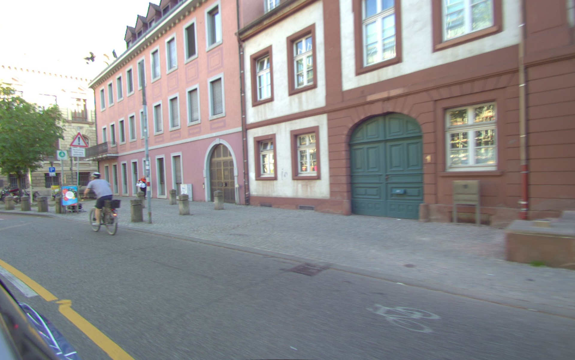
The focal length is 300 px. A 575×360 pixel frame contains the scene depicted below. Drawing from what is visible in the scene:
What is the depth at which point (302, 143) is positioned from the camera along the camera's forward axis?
479 inches

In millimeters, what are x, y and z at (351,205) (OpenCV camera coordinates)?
(2363, 891, 10310)

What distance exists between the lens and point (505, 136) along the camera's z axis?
7052 millimetres

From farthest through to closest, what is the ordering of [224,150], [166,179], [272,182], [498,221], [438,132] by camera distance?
[166,179] > [224,150] > [272,182] > [438,132] > [498,221]

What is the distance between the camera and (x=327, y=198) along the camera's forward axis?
10980 mm

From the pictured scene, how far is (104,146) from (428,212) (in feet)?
89.0

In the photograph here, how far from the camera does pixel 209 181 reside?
55.4 ft

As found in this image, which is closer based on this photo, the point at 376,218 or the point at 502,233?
the point at 502,233

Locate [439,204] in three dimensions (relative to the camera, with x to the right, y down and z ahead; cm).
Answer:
(427, 68, 814)

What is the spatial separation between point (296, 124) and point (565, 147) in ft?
26.0

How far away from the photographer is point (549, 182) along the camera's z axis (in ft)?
20.8

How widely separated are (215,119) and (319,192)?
304 inches

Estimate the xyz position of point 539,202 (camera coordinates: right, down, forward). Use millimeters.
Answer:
(5556, 494, 6467)

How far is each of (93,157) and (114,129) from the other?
395cm

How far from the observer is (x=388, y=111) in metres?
9.13

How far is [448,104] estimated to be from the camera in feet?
26.1

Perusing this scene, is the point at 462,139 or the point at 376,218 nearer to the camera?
the point at 462,139

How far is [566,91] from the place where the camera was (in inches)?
241

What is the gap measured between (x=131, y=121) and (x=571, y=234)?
26.8m

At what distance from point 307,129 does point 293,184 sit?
2233 mm

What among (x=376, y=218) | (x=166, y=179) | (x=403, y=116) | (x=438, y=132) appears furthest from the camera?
(x=166, y=179)

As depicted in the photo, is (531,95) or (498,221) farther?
(498,221)

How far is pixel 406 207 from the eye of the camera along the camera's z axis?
9.03m
